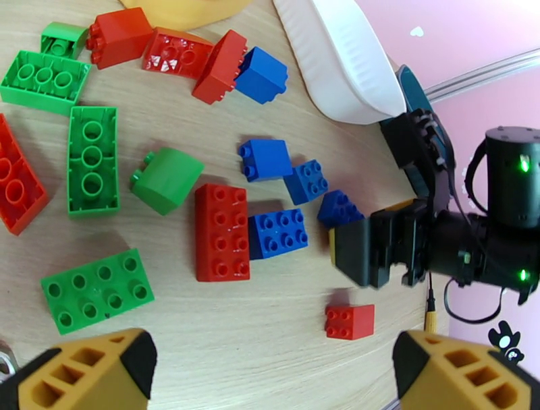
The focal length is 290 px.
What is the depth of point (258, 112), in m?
0.25
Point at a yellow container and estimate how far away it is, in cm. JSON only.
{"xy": [175, 15], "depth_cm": 16.9}
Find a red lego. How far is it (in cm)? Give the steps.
Location: (222, 238)
Opposite edges: (222, 185), (223, 280)
Size in the image = sqrt((223 - 222)**2 + (280 - 185)**2) = 95 px
Physical size ~ 6.1 cm
Distance = focal length * physical size / size in the image = 290 * 6.1 / 95 = 18.6 cm
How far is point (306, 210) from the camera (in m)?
0.26
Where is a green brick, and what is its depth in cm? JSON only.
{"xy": [85, 295], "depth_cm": 11.8}
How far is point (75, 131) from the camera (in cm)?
12.9
